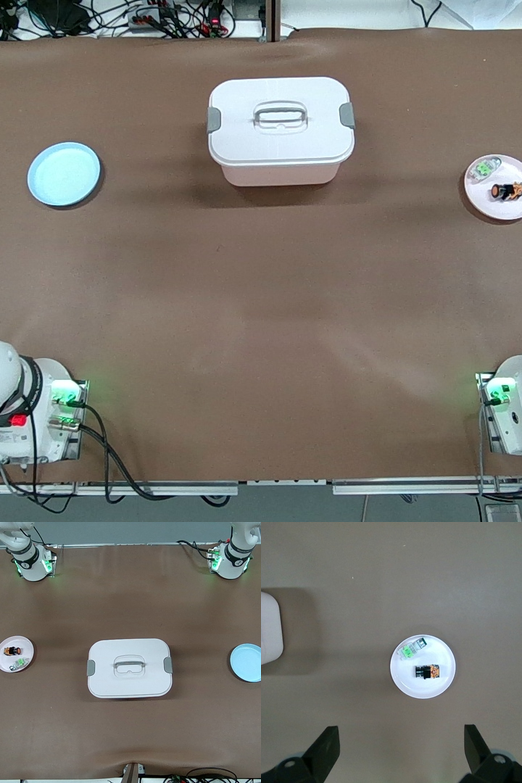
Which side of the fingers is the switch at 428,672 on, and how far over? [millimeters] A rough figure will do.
50 millimeters to the right.
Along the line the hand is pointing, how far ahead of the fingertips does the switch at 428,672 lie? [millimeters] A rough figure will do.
427 millimeters.
